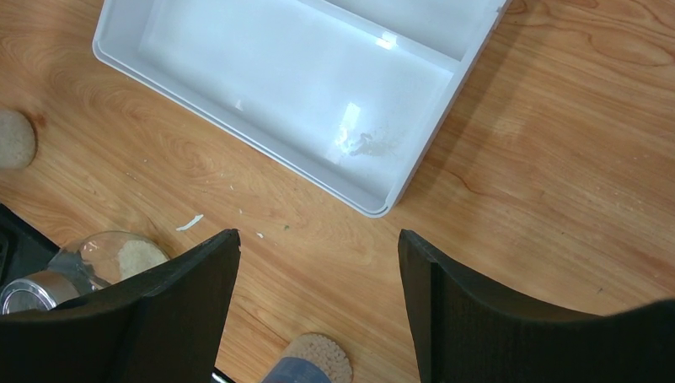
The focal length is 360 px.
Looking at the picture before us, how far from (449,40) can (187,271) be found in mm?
217

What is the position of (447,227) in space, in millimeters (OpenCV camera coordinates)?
(76, 25, 253)

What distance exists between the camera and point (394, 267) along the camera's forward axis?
0.268 m

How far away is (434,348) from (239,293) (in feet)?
0.812

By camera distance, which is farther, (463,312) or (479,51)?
(479,51)

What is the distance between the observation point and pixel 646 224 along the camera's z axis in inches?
8.54

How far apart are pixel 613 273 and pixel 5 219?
1.891ft

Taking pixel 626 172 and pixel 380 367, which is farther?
pixel 380 367

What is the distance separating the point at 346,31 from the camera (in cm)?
25.8

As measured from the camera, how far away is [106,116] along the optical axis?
340 millimetres

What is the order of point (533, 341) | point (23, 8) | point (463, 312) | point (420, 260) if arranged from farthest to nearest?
1. point (23, 8)
2. point (420, 260)
3. point (463, 312)
4. point (533, 341)

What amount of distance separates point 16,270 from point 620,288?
56.9 cm

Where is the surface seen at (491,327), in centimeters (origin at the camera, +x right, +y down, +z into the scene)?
(2.7, 2.3, 6.3)

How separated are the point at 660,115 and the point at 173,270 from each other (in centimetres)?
26.5

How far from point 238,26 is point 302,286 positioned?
21.4 cm

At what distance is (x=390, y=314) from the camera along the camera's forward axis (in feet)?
0.894

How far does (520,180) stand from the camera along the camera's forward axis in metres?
0.236

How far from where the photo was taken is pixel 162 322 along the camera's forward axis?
0.082 meters

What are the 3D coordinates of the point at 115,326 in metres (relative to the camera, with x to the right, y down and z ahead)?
(-0.040, 0.024, 0.064)

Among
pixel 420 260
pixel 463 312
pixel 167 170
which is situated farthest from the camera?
pixel 167 170

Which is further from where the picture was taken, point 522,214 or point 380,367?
point 380,367

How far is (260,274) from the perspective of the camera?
0.304 m

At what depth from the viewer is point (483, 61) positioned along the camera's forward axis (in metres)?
0.235
